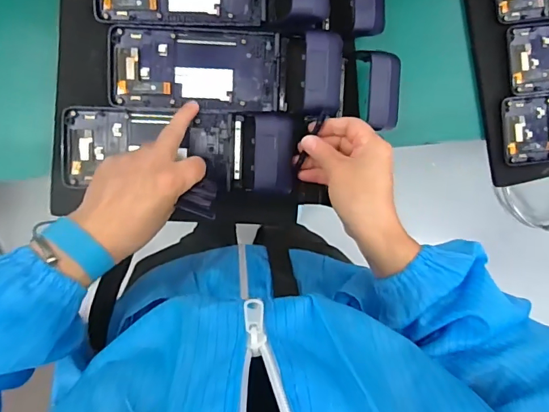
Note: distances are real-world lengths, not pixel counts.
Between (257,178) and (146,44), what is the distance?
0.572ft

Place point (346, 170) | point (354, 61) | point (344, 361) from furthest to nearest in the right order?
point (354, 61) → point (346, 170) → point (344, 361)

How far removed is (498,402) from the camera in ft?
1.006

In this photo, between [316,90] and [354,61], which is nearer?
[316,90]

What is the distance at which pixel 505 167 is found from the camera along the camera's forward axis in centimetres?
50.4

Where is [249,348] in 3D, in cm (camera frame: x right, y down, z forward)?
(-1.1, 6.6, 21.3)

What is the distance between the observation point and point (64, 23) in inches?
16.90

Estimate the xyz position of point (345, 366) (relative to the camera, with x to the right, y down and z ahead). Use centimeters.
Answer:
(3.3, 7.3, 20.8)

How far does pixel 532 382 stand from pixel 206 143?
1.111 ft

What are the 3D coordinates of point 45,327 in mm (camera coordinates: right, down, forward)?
(-153, 79, 315)

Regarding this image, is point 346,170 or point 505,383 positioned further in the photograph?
point 346,170

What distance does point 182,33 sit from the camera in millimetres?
426

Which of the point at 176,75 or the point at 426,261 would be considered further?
the point at 176,75

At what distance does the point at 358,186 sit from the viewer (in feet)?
1.163

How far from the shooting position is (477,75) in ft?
1.595

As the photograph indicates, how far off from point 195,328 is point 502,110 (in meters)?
0.433

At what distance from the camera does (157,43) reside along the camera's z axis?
426 millimetres

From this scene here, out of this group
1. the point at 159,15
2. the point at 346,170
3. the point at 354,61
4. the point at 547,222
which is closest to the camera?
the point at 346,170

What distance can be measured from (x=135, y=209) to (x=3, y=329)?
115 mm

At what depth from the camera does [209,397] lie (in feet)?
0.664

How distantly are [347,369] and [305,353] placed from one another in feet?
0.067

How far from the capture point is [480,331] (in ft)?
1.018

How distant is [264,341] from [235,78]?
0.296 m
